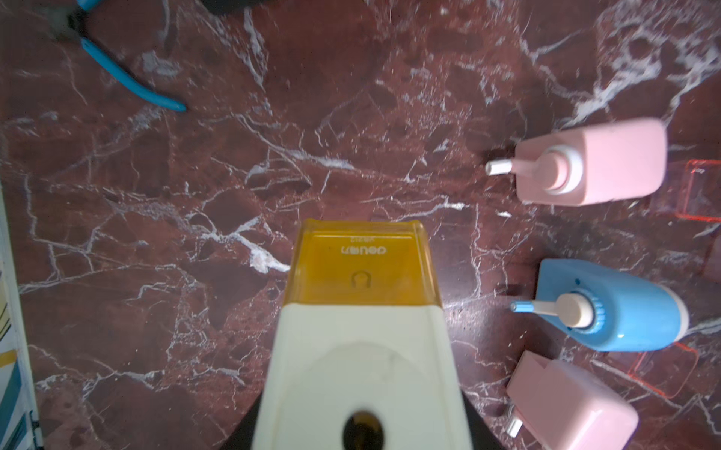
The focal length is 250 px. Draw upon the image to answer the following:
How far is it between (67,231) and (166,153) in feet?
0.376

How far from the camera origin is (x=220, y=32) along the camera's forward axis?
0.716 ft

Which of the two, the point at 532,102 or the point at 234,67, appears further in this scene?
the point at 532,102

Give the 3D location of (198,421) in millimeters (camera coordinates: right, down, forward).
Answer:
(-171, 196, 265)

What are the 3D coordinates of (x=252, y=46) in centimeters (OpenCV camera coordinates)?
(-9.5, -14.6, 22.2)

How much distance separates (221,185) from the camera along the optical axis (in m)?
0.235

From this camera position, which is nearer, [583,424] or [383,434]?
[383,434]

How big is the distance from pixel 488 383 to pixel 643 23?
14.79 inches

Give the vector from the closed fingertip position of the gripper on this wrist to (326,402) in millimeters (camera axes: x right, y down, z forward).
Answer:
(-7, -15, -42)

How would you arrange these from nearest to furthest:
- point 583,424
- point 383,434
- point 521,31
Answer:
point 383,434, point 583,424, point 521,31

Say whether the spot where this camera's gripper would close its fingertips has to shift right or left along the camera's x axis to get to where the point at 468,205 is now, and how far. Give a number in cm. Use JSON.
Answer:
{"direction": "right", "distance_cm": 10.9}

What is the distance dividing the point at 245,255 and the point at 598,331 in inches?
12.24

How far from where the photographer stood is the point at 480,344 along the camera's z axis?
0.278 metres

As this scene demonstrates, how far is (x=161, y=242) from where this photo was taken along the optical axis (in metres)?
0.238

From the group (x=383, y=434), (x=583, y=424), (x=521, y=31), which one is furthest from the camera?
(x=521, y=31)

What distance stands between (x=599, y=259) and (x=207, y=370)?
0.431 meters

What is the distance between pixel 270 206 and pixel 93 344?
0.708 ft

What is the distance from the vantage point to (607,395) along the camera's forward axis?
8.42 inches

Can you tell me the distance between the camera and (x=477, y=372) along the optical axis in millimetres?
283

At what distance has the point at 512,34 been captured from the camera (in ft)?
0.775

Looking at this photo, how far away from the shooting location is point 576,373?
23.2 cm

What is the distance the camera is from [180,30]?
216 millimetres

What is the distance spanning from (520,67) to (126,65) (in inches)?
13.95

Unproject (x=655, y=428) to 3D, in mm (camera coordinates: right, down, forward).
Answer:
(367, 239, 313)

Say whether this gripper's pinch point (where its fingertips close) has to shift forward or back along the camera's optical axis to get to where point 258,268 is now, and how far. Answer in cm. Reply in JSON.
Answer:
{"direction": "forward", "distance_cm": 15.3}

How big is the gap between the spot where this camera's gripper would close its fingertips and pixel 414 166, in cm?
19.0

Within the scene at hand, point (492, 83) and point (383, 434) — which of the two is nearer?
point (383, 434)
